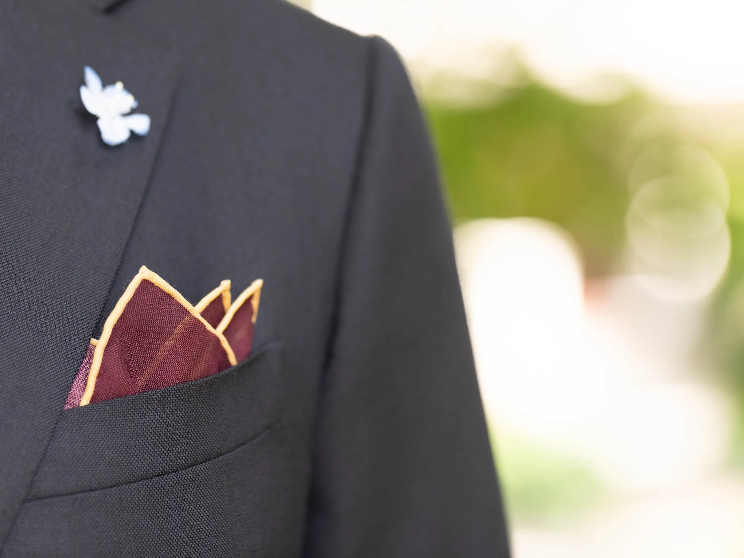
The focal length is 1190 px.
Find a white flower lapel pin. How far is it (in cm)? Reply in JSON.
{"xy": [112, 110], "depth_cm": 50.0}
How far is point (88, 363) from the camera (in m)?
0.471
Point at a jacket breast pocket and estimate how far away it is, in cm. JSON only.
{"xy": [160, 428], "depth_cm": 47.9}
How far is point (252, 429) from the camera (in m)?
0.513
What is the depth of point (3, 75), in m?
0.484
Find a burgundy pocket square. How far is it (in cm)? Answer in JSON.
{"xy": [165, 340], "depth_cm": 47.9}
